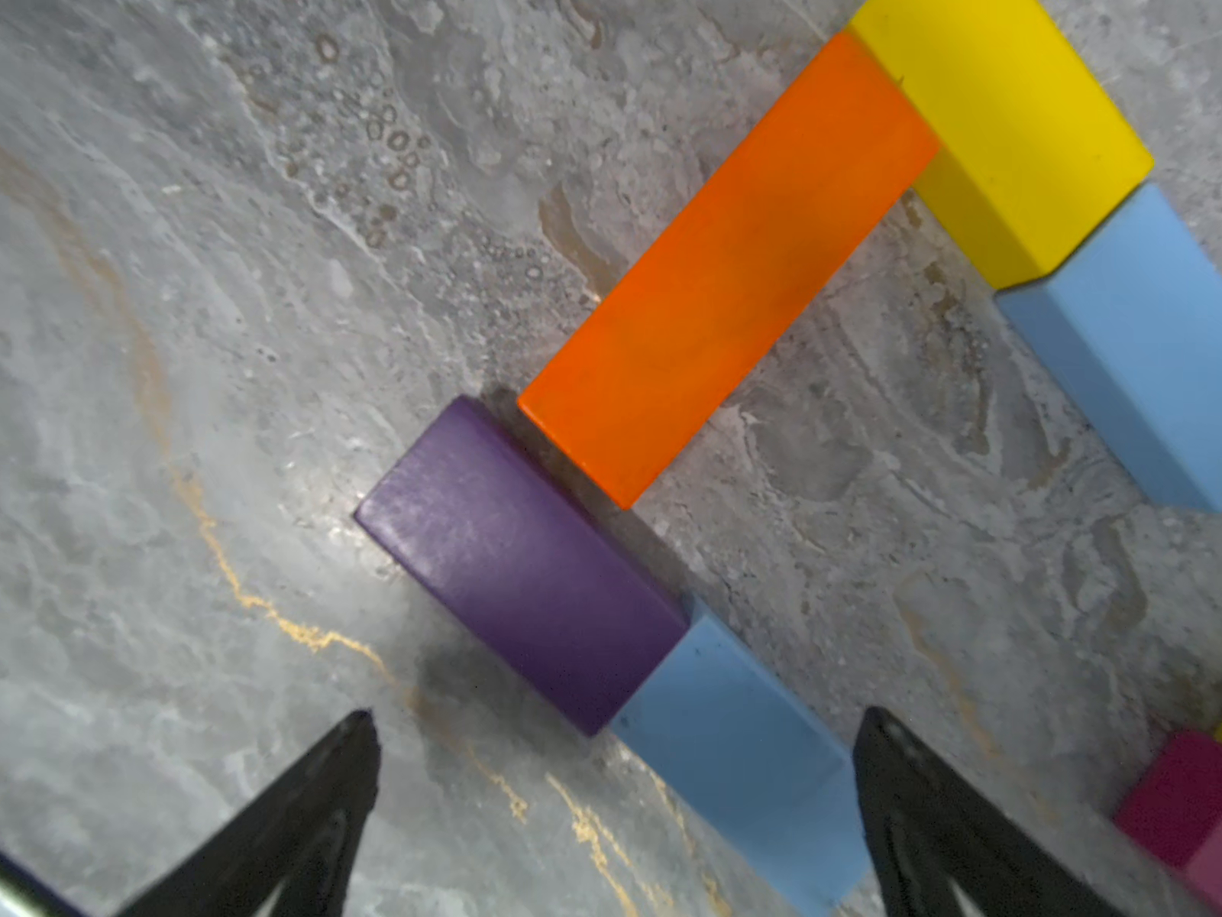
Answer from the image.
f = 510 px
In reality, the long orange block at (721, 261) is 29 mm wide.
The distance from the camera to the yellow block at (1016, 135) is 99 mm.
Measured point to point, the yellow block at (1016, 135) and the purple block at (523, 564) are 122 mm apart.
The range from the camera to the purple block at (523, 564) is 96 mm.
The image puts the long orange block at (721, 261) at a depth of 97 mm.
